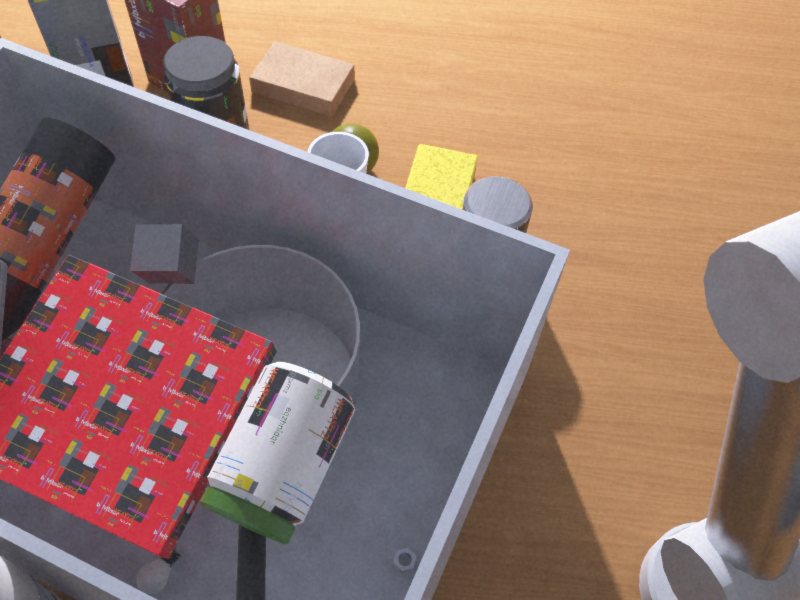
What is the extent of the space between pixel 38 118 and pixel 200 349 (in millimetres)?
378

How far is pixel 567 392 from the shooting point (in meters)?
0.870

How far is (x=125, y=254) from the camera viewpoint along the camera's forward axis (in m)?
0.944

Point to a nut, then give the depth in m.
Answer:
(409,555), 0.762 m

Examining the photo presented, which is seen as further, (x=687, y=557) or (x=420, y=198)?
(x=420, y=198)

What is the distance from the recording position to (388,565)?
763 mm

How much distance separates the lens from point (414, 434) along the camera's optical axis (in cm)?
83.5

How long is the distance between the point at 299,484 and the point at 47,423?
0.238 m

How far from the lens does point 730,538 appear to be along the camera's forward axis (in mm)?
616

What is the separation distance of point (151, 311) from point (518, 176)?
513 millimetres

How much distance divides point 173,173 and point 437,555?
50.8 cm

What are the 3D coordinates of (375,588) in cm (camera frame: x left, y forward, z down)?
(2.3, 75.1, 26.6)

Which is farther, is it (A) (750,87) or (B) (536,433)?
(A) (750,87)

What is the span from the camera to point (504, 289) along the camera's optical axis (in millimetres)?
767

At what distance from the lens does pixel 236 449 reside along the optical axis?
1.964ft

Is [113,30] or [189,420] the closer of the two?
[189,420]

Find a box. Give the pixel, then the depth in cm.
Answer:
(302, 78), 107.7 cm

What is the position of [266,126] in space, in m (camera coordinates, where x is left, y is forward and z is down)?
(0.174, 1.065, -0.227)

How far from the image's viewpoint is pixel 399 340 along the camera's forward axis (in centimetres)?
89.4
